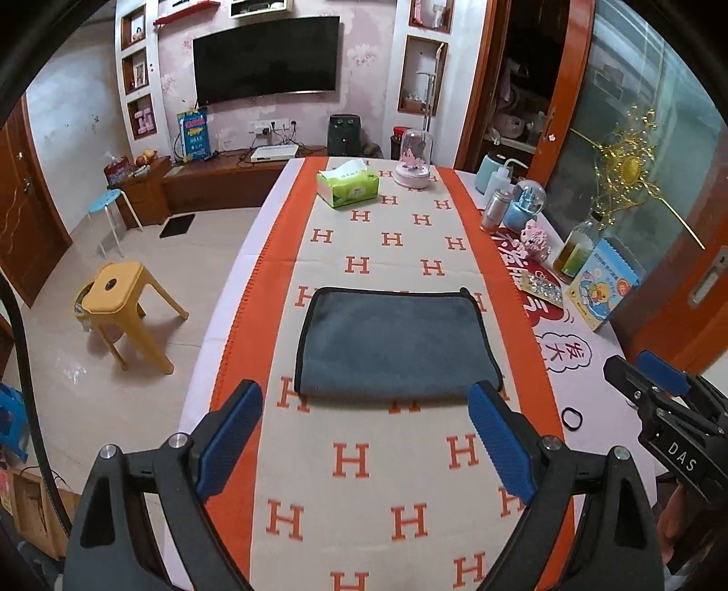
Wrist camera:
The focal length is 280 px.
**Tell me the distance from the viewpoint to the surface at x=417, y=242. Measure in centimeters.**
58.7

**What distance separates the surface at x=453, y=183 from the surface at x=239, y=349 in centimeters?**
79.2

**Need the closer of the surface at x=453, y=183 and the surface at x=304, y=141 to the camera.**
surface at x=453, y=183

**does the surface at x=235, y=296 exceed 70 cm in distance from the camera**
no

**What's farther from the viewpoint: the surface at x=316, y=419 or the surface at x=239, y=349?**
surface at x=239, y=349

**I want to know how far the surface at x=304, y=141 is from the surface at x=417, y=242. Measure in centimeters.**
182.8

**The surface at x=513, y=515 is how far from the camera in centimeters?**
25.8

